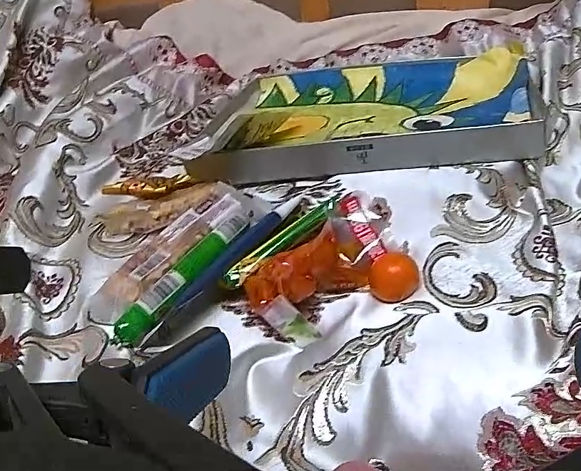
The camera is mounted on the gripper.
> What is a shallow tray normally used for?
It is normally used for holding or carrying things.
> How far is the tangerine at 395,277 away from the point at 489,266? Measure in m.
It's about 0.068 m.
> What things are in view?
A shallow grey tray with a colourful cartoon picture, a round orange fruit, and several packaged items lie on a shiny patterned cloth, with dark gripper parts at the edges.
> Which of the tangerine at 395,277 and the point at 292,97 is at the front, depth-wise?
Closer: the tangerine at 395,277
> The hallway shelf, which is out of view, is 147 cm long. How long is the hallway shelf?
The hallway shelf is 147 cm long.
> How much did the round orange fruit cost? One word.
Unknown
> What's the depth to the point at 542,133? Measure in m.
Roughly 0.417 m.
